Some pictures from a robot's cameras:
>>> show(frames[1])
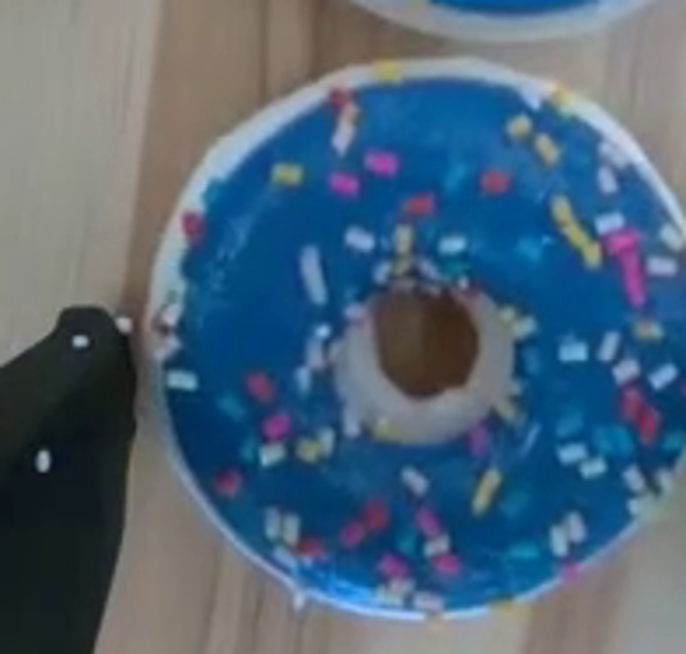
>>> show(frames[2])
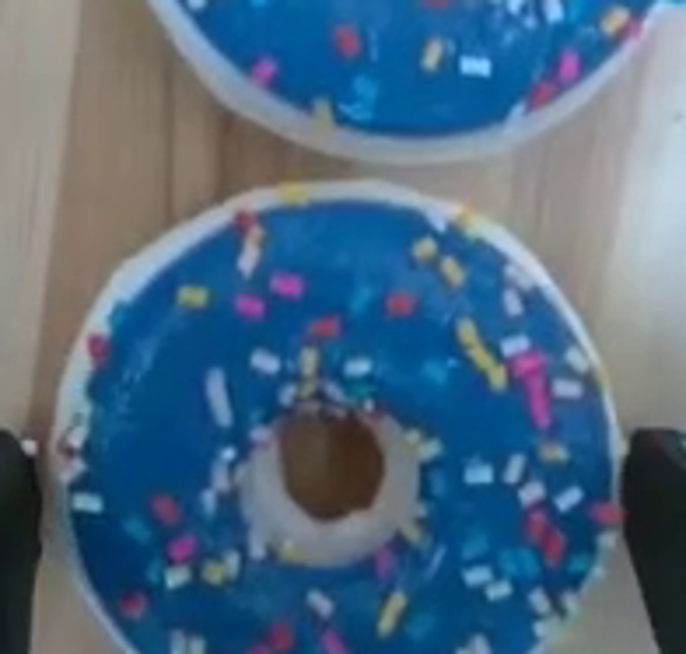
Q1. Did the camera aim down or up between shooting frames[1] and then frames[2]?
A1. up

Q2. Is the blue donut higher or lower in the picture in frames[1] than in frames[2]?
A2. higher

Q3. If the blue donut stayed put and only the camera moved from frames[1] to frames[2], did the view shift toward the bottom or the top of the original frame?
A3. the top

